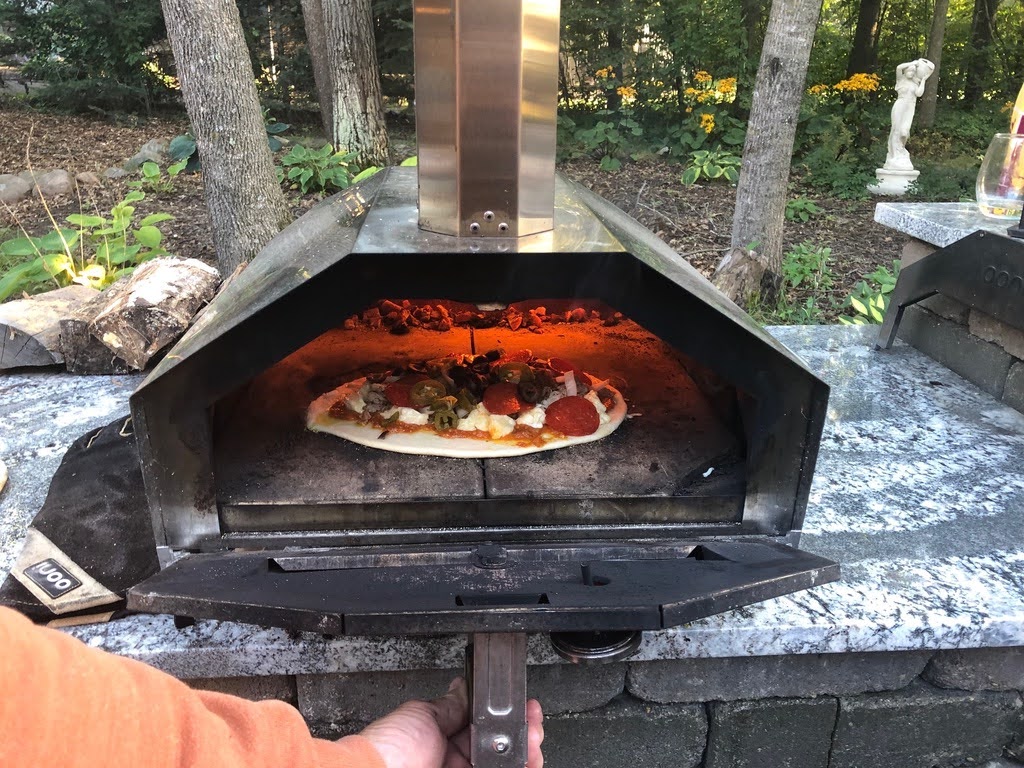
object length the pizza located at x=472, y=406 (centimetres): 28.0
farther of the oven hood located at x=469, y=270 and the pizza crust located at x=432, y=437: pizza crust
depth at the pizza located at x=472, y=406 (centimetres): 88.2
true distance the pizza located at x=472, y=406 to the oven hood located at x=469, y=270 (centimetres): 20.7
